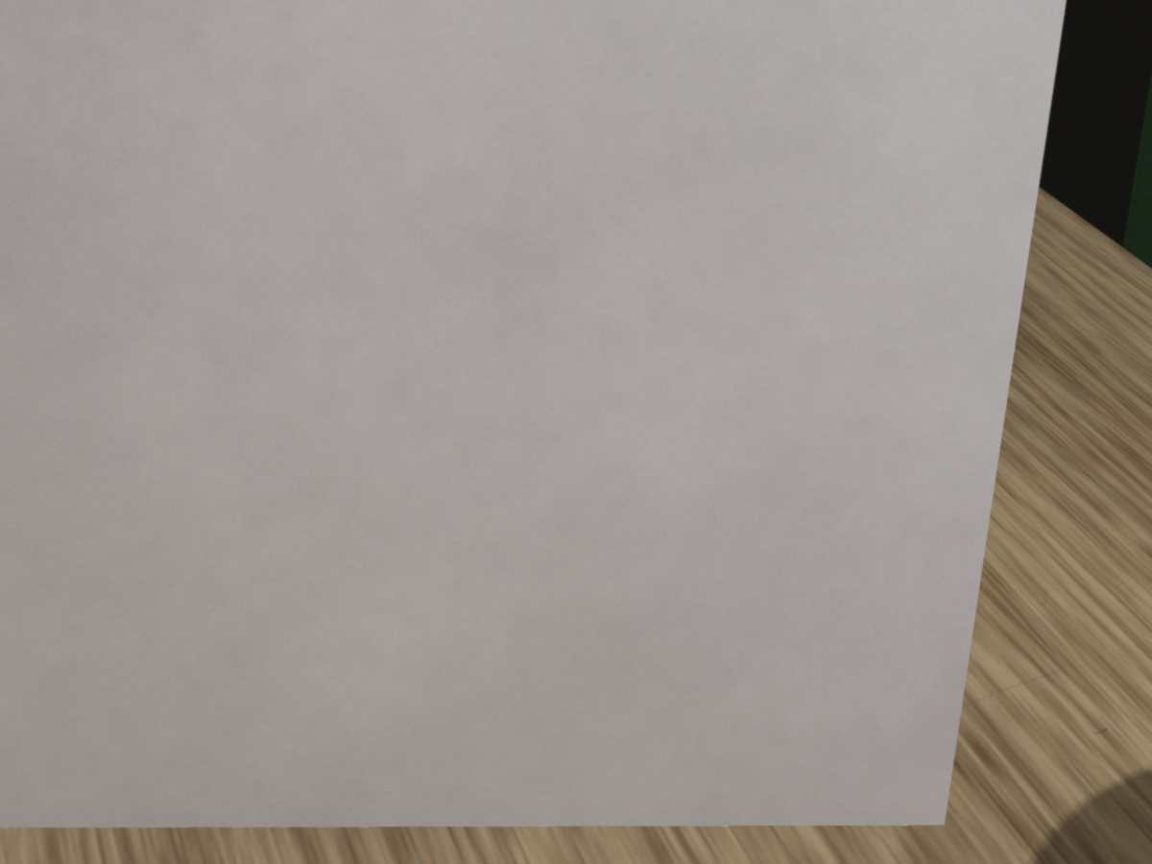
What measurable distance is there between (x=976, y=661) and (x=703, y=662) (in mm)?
107

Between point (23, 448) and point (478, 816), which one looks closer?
point (23, 448)

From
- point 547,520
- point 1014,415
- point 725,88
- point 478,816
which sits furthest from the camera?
point 1014,415

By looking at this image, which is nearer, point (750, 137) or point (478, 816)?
point (750, 137)

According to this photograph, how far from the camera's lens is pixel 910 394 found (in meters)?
0.43

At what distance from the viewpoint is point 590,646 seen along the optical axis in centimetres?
44.9

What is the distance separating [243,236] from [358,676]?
0.10 metres

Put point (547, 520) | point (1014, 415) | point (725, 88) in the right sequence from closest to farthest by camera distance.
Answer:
point (725, 88) → point (547, 520) → point (1014, 415)

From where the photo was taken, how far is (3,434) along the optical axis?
41.9 cm

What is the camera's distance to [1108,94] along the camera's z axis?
214.0cm

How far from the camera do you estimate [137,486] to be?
426mm

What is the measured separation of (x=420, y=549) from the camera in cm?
43.6

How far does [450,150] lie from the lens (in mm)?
400

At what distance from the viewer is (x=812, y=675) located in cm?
45.5

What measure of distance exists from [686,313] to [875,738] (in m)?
0.10

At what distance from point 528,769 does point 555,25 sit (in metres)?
0.16

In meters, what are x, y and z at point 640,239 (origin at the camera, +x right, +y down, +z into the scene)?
(0.012, -0.035, 0.410)

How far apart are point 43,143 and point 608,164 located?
0.327 feet

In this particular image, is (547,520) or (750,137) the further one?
(547,520)

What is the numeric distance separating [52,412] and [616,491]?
107mm

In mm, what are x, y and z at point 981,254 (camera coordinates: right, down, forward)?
(75, -33, 416)

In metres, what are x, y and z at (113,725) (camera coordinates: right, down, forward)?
(-0.092, 0.059, 0.449)

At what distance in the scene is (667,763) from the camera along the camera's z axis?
1.517 ft
